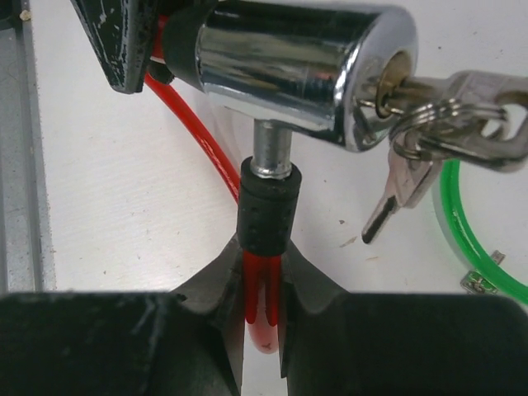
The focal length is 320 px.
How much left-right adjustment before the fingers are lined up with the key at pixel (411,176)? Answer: Right 0.032m.
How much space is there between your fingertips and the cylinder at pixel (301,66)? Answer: 0.101m.
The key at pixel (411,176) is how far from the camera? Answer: 0.066m.
